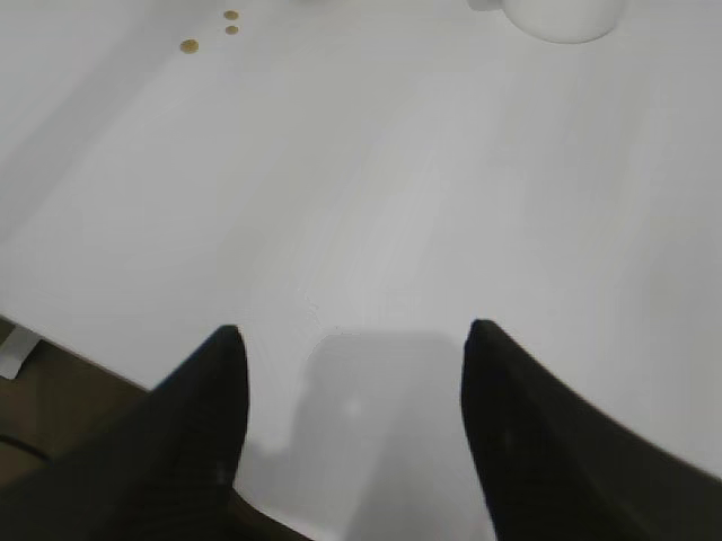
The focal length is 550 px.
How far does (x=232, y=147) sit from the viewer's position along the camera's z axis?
351mm

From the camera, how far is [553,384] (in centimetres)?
9.1

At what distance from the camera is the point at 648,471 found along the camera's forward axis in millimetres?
67

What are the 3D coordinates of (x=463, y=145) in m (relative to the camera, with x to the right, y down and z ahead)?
(0.064, -0.067, 0.356)

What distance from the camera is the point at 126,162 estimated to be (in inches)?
13.52

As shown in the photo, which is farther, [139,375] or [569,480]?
[139,375]

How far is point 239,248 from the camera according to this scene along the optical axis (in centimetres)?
31.6

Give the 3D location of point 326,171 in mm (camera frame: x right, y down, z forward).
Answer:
(-23, -48, 343)

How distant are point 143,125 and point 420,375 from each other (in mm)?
235

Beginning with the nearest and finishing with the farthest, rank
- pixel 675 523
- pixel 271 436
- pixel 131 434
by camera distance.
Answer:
pixel 675 523
pixel 131 434
pixel 271 436

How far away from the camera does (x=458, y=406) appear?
0.28 metres

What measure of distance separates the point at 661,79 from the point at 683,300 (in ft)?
0.56

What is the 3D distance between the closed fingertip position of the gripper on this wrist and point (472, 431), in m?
0.03

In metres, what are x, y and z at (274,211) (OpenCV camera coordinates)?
(-0.053, -0.023, 0.328)

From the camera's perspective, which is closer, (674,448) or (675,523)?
(675,523)

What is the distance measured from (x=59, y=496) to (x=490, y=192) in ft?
1.00

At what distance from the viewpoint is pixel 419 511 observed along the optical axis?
253mm

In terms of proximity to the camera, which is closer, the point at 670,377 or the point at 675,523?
the point at 675,523

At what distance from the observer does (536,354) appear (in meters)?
0.29

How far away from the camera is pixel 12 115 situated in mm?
359

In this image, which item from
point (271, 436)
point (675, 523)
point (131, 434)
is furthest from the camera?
point (271, 436)

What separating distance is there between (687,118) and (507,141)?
124 millimetres

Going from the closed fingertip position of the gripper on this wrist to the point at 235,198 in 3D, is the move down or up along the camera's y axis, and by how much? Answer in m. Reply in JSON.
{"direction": "up", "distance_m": 0.056}

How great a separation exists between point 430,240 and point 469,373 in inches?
8.30

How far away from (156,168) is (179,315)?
0.10 m

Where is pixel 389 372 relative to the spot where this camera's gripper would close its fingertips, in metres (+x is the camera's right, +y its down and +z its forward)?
(0.015, 0.037, 0.162)

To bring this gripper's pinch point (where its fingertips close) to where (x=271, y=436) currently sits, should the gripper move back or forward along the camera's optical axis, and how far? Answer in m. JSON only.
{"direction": "forward", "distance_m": 0.146}
